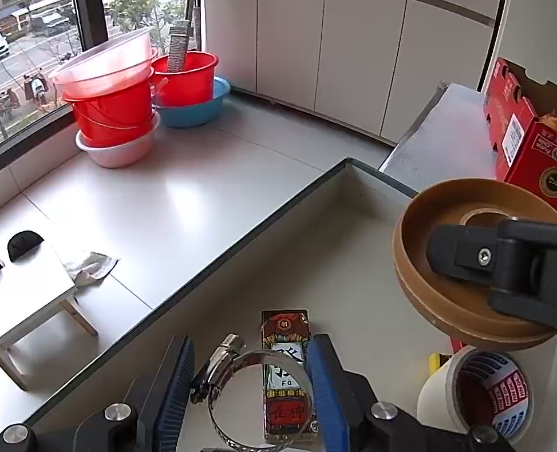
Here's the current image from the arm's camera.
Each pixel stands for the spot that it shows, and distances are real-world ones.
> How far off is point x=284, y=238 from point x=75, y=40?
139.2 centimetres
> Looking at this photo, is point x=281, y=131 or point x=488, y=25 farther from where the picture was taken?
Point x=281, y=131
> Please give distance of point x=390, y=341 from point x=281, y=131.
127.0 centimetres
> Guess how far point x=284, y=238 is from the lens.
21.3 centimetres
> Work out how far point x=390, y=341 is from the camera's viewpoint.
17.9 centimetres
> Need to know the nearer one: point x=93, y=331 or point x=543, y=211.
Point x=543, y=211
